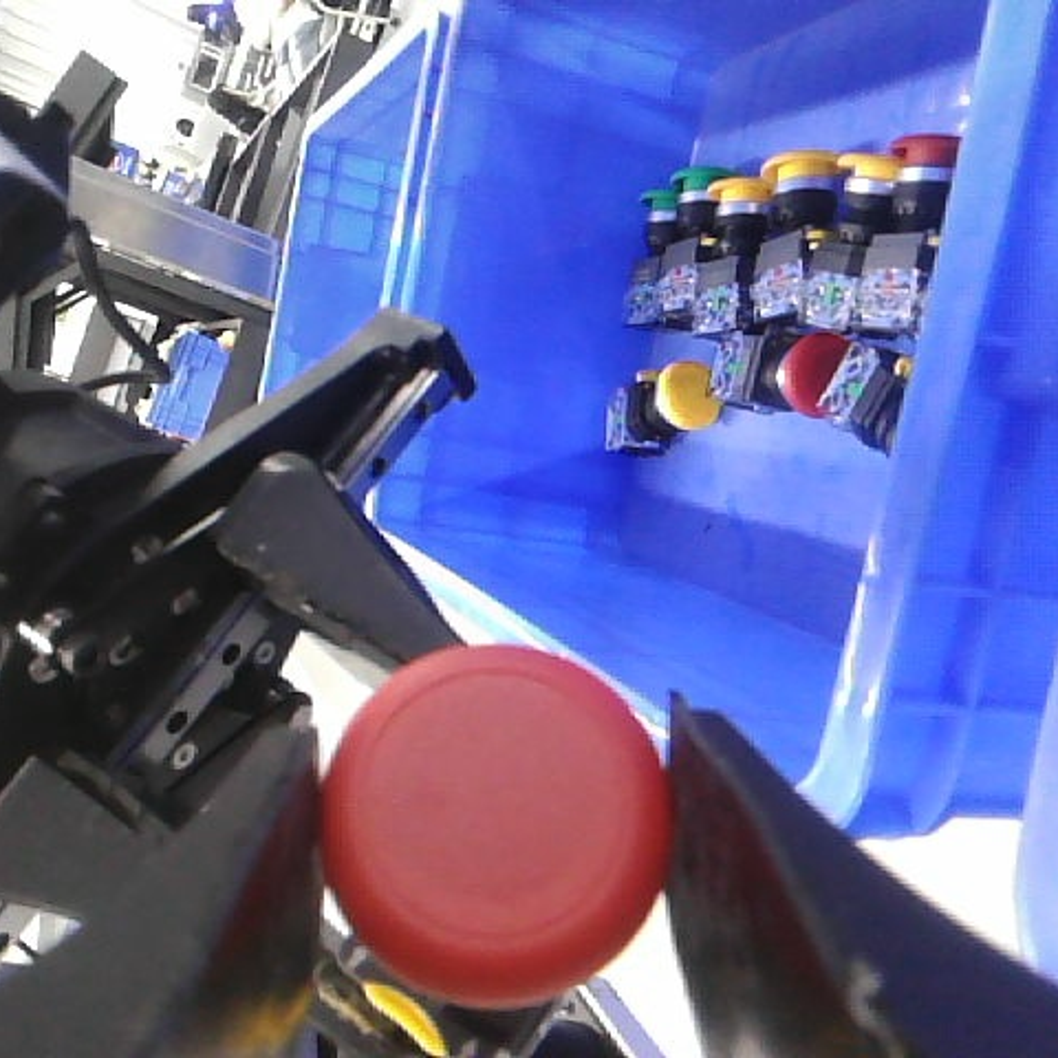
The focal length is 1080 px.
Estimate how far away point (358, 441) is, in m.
0.211
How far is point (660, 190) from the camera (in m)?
0.610
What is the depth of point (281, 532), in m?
0.178
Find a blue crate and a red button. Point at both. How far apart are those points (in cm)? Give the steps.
Blue crate: at (728, 545), depth ≈ 53.9 cm
Red button: at (497, 803), depth ≈ 10.3 cm
Difference in the image plane ≈ 12.4 cm
Depth difference = 53.9 − 10.3 = 43.6 cm
Straight-line distance = √(difference in the image plane² + depth difference²) = √(12.4² + 43.6²) = 45.3 cm
